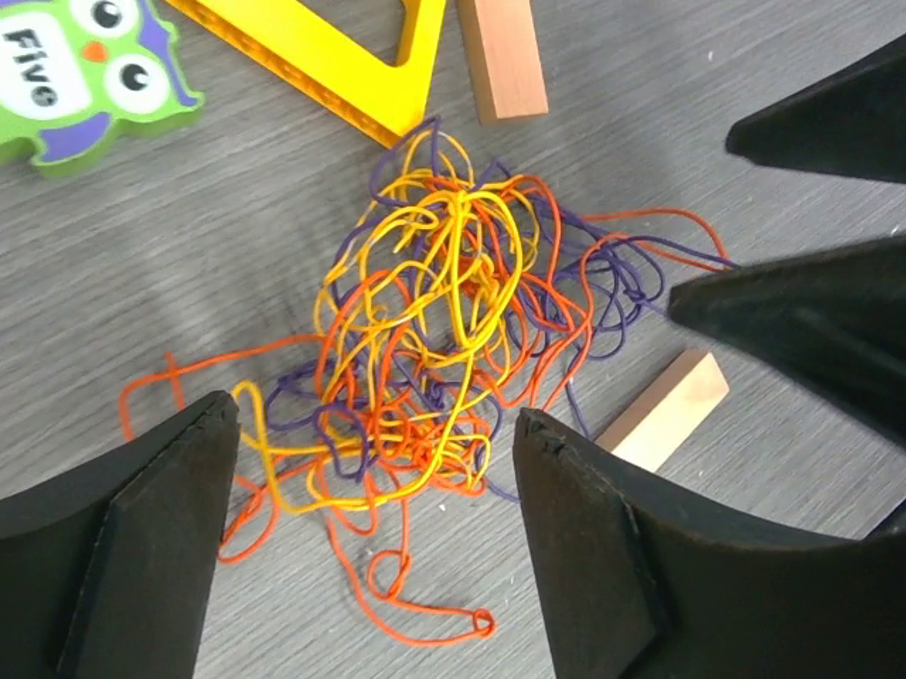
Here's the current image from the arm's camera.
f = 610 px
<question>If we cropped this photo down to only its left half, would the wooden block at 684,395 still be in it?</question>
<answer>No.</answer>
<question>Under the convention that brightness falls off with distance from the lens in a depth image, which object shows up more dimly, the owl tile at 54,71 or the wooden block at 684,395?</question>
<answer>The wooden block.</answer>
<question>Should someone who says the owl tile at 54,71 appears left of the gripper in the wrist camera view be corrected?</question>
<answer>No.</answer>
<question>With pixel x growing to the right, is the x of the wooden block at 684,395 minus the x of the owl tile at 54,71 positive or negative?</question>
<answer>Positive.</answer>
